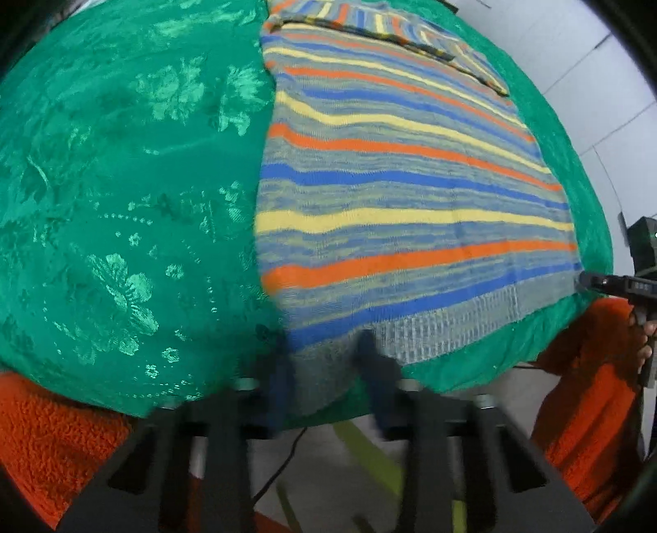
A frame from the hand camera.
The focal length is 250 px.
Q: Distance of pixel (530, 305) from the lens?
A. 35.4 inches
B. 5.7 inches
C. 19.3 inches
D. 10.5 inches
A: B
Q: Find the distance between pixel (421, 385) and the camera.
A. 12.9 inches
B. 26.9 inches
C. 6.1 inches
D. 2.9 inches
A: D
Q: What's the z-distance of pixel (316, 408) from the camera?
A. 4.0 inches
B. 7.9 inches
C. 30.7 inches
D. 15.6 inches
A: A
